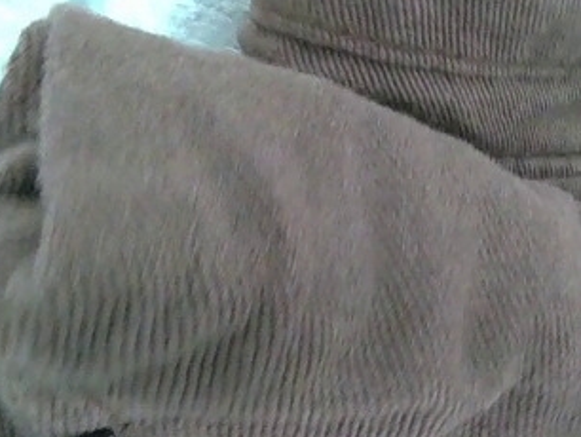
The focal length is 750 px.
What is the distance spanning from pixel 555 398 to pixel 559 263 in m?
0.02

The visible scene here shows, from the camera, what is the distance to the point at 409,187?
0.11 meters

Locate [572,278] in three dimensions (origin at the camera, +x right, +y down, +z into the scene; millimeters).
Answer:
(47, 10, 119)

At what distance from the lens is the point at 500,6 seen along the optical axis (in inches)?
5.78

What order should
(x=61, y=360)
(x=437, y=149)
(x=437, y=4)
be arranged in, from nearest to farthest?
(x=61, y=360), (x=437, y=149), (x=437, y=4)

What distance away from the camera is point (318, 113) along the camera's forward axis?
0.11 m

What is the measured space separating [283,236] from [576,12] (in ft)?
0.32

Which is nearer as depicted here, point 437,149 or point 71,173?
point 71,173

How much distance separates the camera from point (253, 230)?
9.3cm

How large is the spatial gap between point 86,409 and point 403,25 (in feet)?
0.31

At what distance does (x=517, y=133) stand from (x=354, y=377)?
0.294 ft

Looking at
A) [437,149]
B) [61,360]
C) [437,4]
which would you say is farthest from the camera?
[437,4]

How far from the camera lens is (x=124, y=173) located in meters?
0.09

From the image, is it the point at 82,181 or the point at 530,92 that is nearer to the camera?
the point at 82,181

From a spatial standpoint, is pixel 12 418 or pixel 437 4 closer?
pixel 12 418

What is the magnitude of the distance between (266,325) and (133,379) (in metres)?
0.02

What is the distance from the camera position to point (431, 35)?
0.15 meters

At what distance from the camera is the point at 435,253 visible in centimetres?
10.6

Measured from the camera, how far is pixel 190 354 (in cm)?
8.8

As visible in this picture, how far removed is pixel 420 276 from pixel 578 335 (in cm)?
3.3

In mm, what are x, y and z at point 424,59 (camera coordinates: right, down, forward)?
(27, -32, 148)

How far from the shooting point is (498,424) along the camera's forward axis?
108 mm

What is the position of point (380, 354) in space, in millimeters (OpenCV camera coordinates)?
(12, 18, 97)
